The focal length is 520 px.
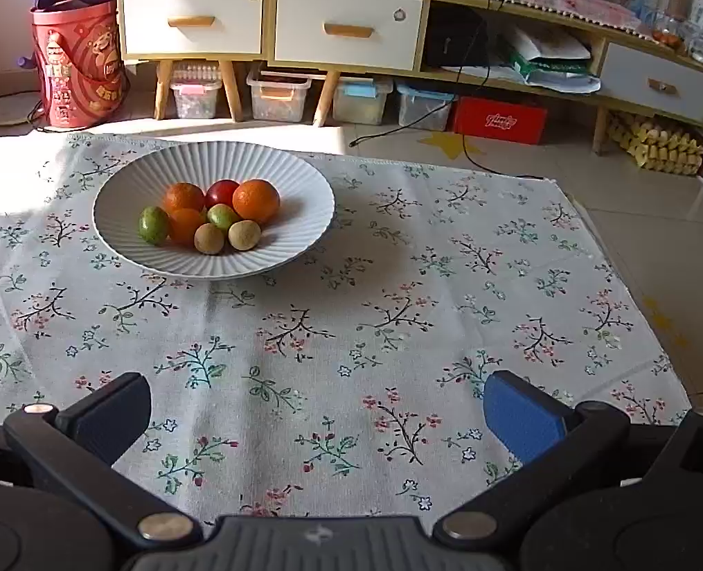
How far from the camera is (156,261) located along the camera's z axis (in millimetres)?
376

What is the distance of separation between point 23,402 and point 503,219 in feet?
1.603

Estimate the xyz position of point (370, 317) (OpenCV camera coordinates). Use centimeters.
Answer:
(1.5, 2.5, 40.9)

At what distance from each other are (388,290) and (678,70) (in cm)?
143.2

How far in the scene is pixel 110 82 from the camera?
1.263 m

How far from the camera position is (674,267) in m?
1.150

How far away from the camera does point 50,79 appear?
1.165 m

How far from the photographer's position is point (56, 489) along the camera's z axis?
0.211ft

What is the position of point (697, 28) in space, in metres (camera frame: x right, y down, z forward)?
(1.195, -0.836, 1.288)

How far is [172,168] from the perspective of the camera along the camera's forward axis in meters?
0.478

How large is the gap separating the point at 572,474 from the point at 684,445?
0.077ft

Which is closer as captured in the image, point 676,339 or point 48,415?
point 48,415

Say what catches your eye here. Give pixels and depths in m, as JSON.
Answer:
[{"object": "floral cloth", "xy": [252, 354], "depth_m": 0.358}, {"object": "white bowl", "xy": [307, 229], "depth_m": 0.425}]

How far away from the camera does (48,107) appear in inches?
48.31

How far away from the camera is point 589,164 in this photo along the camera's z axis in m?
1.433

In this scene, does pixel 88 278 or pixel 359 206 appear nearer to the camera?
pixel 88 278

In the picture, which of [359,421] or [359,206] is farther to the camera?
[359,206]

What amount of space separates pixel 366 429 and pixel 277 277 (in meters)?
0.159
